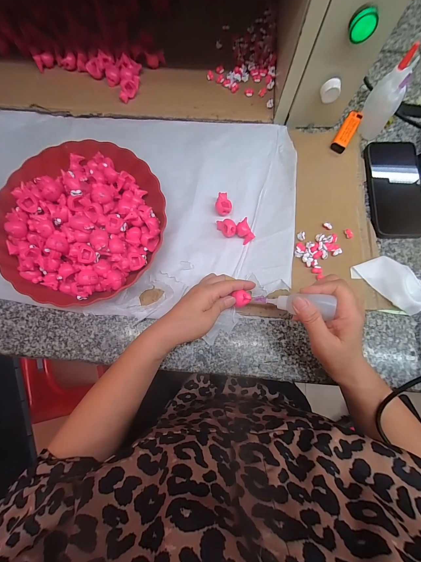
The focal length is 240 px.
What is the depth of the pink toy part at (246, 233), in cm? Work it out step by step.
Opposite edges: (239, 222), (248, 243)
Real size ≈ 3.4 cm
Size in pixels = √((248 − 239)² + (243 − 222)²) = 23 px
Distance from the camera = focal length × real size / size in pixels = 240 × 3.4 / 23 = 35.5 cm
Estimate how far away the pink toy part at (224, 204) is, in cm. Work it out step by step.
Opposite edges: (223, 192), (223, 216)
Real size ≈ 3.7 cm
Size in pixels = 216 − 192 = 24 px
Distance from the camera = focal length × real size / size in pixels = 240 × 3.7 / 24 = 37.0 cm
